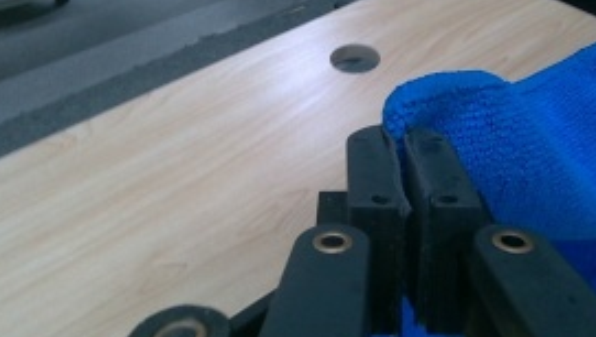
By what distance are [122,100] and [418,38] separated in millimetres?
1084

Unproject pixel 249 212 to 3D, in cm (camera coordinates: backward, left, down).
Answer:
(-35.2, 3.4, 3.1)

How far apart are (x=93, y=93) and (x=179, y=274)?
4.005 ft

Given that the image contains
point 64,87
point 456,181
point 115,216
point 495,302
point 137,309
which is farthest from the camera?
point 64,87

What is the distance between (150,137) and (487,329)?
37.8 cm

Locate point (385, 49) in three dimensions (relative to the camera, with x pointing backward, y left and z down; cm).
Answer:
(-47.1, -9.0, -12.0)

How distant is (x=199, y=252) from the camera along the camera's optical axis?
333mm

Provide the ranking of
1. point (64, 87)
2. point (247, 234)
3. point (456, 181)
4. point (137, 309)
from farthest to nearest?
point (64, 87), point (247, 234), point (137, 309), point (456, 181)

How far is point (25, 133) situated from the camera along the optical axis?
1.313m

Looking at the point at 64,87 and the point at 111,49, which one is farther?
the point at 111,49

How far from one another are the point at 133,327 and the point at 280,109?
0.680 feet

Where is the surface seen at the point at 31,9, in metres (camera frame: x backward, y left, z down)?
(-1.743, 0.932, -0.561)

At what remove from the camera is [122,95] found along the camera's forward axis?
4.534 ft

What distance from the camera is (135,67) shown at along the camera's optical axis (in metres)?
1.473

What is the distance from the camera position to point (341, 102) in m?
0.422

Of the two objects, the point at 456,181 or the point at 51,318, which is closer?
the point at 456,181

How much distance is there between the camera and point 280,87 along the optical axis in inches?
17.46

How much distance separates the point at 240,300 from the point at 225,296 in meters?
0.010

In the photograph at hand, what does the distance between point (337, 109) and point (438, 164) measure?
0.333m

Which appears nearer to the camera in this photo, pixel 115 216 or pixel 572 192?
pixel 572 192

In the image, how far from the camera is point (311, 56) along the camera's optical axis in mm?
473

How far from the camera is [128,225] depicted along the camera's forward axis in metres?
0.353

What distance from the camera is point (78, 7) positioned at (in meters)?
1.731
